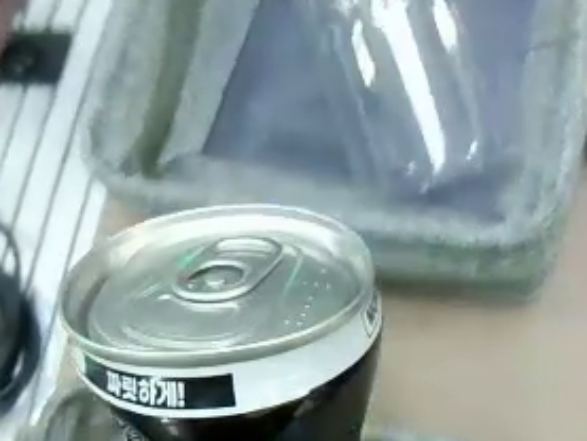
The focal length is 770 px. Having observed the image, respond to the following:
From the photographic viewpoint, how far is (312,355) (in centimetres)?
11.7

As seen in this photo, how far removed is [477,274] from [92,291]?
0.23 m

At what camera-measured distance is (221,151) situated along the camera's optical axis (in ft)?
1.39

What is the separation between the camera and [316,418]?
12.0 cm

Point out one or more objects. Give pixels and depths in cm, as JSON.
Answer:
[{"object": "black can", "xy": [234, 439], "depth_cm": 11.6}]

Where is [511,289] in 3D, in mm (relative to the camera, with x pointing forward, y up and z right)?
(357, -31, 104)

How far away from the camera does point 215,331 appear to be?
0.12 meters

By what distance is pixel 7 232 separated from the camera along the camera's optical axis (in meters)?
0.61

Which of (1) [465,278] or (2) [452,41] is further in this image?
(2) [452,41]

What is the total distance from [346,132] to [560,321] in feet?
0.49

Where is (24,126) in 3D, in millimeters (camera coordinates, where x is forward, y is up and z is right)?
(641, 87, -231)

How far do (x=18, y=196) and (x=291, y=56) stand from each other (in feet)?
0.99

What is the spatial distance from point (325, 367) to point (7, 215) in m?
0.55

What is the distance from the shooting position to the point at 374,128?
411 millimetres

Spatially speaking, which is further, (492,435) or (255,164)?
(255,164)

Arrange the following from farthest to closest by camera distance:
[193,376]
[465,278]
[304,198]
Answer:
1. [304,198]
2. [465,278]
3. [193,376]

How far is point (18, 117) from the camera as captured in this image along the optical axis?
0.65 metres

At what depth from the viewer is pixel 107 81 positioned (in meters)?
0.38
